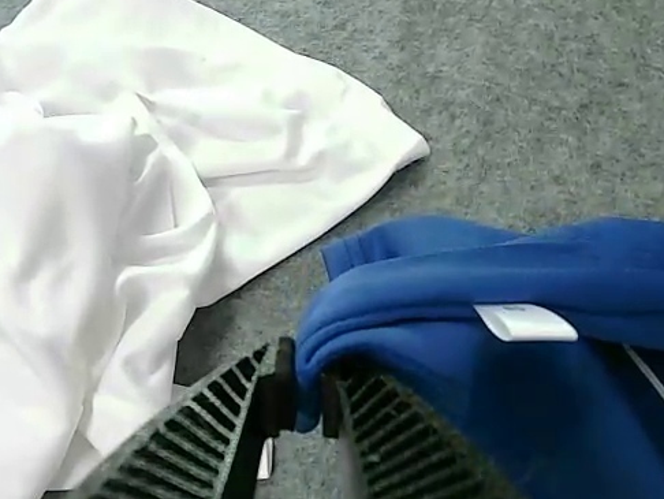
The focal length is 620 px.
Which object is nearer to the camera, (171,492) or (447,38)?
(171,492)

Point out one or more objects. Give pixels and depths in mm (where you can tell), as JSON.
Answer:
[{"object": "crumpled white shirt", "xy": [105, 226], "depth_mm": 231}, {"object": "neck label", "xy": [522, 323]}]

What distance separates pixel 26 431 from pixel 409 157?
186mm

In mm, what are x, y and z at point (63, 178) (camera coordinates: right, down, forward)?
(-97, -26, 224)

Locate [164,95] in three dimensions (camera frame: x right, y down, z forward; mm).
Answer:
(-80, -74, 295)

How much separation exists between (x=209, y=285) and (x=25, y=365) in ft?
0.242

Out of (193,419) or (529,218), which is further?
(529,218)

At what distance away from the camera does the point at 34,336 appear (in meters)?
0.217

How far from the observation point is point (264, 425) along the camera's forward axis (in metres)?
0.119

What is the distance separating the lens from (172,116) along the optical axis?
0.957 feet

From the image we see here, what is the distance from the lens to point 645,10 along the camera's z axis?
0.295 m

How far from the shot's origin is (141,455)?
0.307 ft

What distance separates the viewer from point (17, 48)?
298mm

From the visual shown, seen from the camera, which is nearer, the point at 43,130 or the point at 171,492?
the point at 171,492

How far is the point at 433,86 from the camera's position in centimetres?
29.1

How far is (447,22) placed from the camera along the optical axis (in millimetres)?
303

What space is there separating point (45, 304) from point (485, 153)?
7.45 inches

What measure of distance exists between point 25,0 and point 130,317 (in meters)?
0.210
